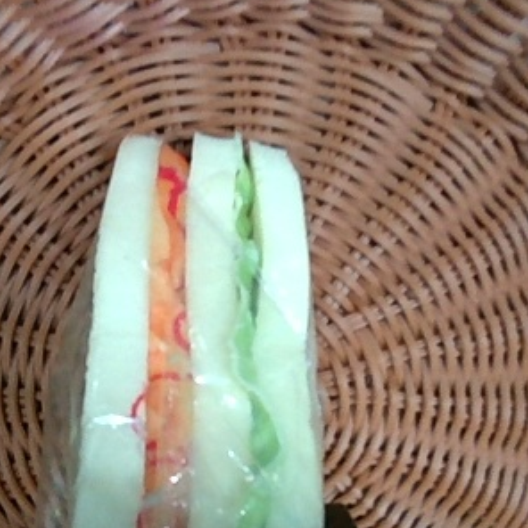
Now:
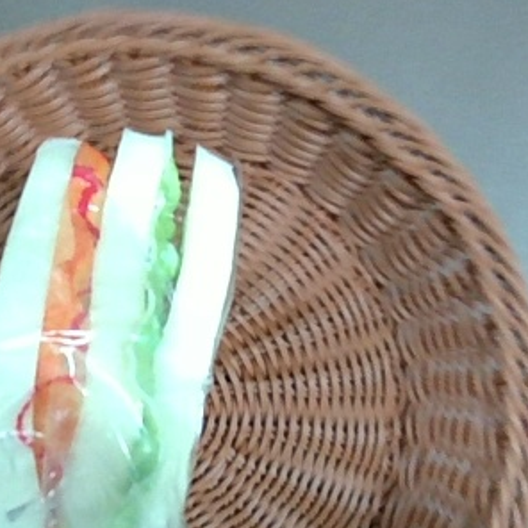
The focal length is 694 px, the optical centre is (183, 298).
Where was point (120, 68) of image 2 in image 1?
out of view
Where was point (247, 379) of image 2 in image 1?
[386, 382]
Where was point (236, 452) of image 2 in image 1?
[348, 476]
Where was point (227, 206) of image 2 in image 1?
moved
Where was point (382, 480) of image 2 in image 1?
out of view
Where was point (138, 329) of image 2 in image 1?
moved
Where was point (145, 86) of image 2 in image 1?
out of view
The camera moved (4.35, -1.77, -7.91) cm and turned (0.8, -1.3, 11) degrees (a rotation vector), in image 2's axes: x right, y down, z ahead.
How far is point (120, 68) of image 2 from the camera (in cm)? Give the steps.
In image 1: out of view, so can't triangulate
Depth by eye ≈ 24.9 cm
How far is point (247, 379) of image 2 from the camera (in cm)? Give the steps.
In image 1: (386, 382)
Lens distortion: small
With the camera's turn undone = (386, 382) rotated by (-0.8, 1.3, -11) degrees = (417, 350)
Parallax in x = 417 - 247 = 170 px
Pixels from centre = 417 - 183 = 234 px
Depth = (focal length × move right - pixels from centre × move ahead) / parallax = (694 × 4.35 - 234 × (-7.91)) / 170 = (3018.9 - (-1850.94)) / 170 = 4869.84 / 170 = 28.6 cm
